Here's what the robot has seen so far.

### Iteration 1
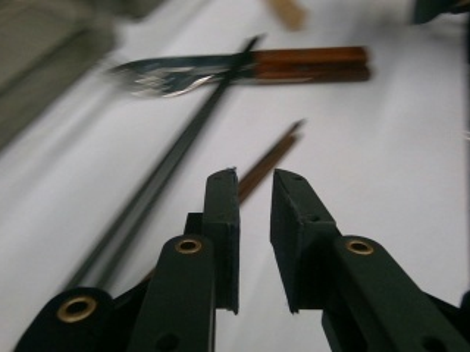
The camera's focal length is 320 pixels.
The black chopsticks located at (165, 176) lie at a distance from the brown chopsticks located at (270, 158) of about 2.6 inches.
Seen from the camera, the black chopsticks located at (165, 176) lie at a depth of 7.2 inches.
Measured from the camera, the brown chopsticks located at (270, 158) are 7.9 inches away.
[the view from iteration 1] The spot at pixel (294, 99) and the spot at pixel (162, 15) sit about 5.3 inches from each other.

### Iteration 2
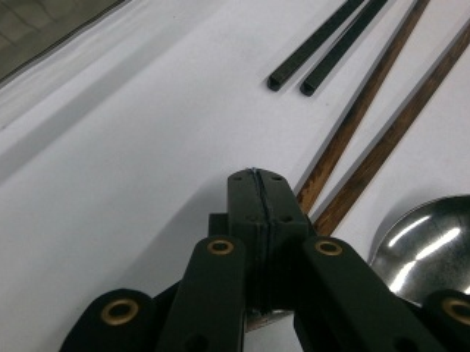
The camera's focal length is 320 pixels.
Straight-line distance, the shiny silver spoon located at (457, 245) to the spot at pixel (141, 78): 5.2 inches.
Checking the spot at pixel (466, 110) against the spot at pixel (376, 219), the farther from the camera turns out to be the spot at pixel (466, 110).
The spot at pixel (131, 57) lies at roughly 5.2 inches from the camera.
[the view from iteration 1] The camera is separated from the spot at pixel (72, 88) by 8.1 inches.
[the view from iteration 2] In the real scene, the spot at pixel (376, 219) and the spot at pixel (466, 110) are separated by 2.9 inches, point to point.
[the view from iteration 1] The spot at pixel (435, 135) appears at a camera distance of 9.3 inches.
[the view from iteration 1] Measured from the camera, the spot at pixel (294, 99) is 9.2 inches away.
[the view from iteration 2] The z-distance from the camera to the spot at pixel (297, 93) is 5.4 inches.
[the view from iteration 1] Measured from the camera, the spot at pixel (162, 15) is 10.4 inches away.
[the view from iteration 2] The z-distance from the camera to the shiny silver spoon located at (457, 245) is 4.3 inches.
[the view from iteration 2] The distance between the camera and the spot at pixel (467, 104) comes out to 5.8 inches.
